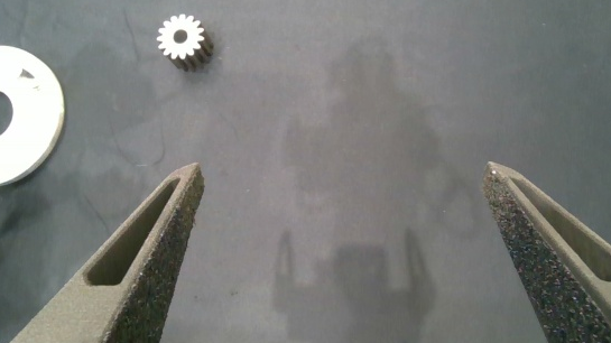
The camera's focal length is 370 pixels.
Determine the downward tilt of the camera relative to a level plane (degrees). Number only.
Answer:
78
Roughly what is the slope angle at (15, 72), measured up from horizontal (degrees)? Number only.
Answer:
4
